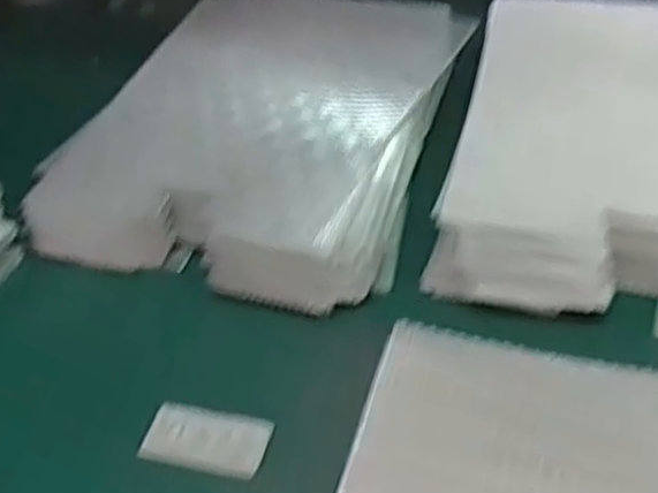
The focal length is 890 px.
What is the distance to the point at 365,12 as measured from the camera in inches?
32.71

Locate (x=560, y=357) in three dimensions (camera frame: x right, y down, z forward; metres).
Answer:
(0.153, 0.073, 0.596)

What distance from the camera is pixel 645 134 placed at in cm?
68.4

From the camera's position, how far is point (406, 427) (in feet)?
1.812

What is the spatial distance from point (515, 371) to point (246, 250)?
200mm

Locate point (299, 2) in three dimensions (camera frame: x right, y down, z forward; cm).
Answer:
(-2.9, -23.3, 85.0)

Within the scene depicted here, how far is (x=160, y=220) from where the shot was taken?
670 millimetres

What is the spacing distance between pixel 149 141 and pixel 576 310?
346 millimetres

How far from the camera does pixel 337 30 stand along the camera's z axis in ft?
2.648

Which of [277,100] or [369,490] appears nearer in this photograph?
[369,490]

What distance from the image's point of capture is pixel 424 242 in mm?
697

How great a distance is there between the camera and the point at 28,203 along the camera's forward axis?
0.680 meters

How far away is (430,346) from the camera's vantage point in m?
0.604

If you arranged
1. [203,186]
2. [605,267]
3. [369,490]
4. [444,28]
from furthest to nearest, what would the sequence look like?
1. [444,28]
2. [203,186]
3. [605,267]
4. [369,490]

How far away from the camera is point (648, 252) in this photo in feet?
1.909

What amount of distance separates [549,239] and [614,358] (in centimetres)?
8.9

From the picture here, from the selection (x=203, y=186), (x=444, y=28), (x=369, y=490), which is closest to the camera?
(x=369, y=490)

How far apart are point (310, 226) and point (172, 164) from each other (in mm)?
131

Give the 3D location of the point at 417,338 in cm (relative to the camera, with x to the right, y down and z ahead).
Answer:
(6.0, 6.2, 61.1)

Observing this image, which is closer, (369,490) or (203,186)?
(369,490)

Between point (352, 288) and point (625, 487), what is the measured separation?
8.50 inches

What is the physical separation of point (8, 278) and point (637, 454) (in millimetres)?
471

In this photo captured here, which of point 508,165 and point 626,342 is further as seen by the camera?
point 508,165
